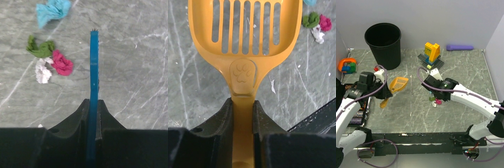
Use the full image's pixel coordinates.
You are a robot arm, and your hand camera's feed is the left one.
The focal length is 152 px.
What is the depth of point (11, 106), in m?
0.27
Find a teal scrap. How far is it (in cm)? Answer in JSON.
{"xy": [52, 10], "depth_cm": 25.3}
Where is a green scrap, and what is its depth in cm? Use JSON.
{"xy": [40, 48], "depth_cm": 25.1}
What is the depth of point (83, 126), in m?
0.08
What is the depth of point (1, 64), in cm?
24.8
